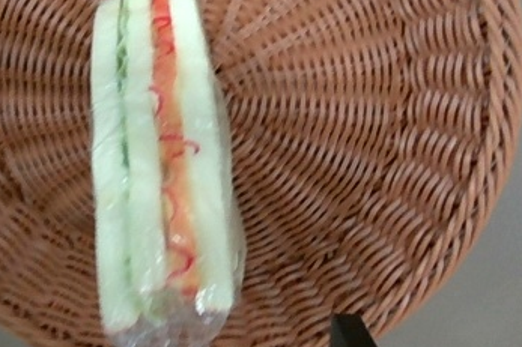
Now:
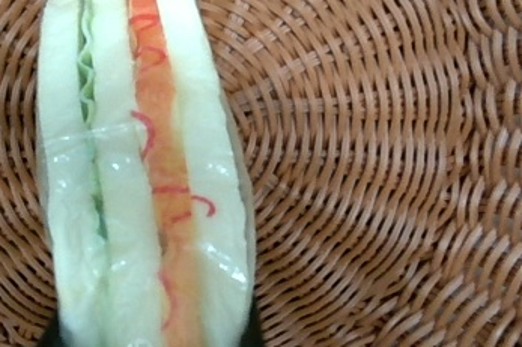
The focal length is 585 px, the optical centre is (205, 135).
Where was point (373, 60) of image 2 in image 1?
[331, 42]
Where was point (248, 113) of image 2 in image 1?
[241, 82]
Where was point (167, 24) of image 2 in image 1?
[176, 25]
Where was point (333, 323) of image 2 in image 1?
[309, 235]
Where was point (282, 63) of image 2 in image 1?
[264, 46]
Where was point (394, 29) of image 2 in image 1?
[346, 19]
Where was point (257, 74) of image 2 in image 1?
[247, 54]
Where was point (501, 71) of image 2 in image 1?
[425, 49]
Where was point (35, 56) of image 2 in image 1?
[89, 44]
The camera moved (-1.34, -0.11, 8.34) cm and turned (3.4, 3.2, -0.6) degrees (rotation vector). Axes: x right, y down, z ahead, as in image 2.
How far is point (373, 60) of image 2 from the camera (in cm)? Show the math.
In image 1: (331, 42)
Lens distortion: small
Corrected for the turn = (331, 42) rotated by (-3.4, -3.2, 0.6) degrees = (297, 79)
Disparity in x = 297 - 373 = -76 px
Pixels from centre = 297 - 205 = 92 px
Depth = (focal length * move right - pixels from centre * move ahead) / disparity = (585 * (-1.34) - 92 * 8.34) / (-76) = (-783.9 - 767.28) / (-76) = -1551.18 / (-76) = 20.4 cm
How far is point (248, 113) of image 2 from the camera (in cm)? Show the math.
In image 1: (241, 82)
Lens distortion: small
Corrected for the turn = (241, 82) rotated by (-3.4, -3.2, 0.6) degrees = (209, 117)
Disparity in x = 209 - 248 = -39 px
Pixels from centre = 209 - 205 = 4 px
Depth = (focal length * move right - pixels from centre * move ahead) / disparity = (585 * (-1.34) - 4 * 8.34) / (-39) = (-783.9 - 33.36) / (-39) = -817.26 / (-39) = 21.0 cm
